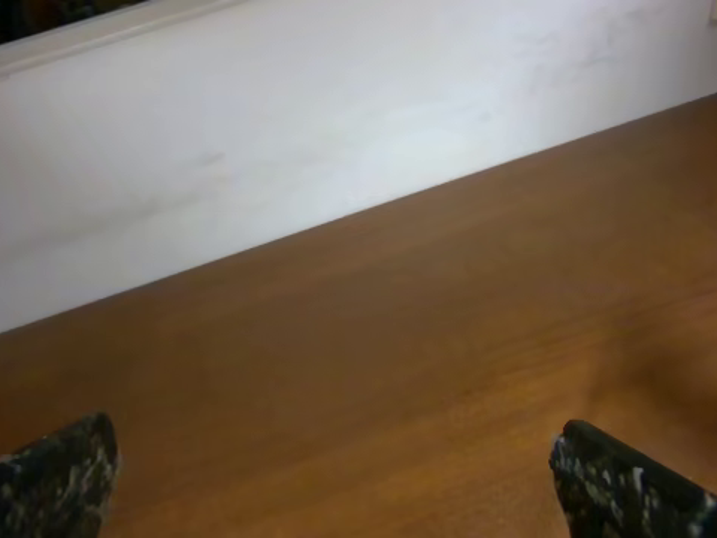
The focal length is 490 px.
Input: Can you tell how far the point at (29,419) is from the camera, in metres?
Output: It's 0.620 m away.
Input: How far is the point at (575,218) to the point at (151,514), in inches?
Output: My estimate is 26.1 in.
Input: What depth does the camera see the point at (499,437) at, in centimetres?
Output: It's roughly 47.8 cm from the lens.
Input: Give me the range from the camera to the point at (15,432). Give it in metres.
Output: Estimated at 0.606 m.
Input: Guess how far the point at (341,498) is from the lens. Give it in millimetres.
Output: Maybe 460 mm.
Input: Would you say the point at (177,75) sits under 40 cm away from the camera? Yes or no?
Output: no
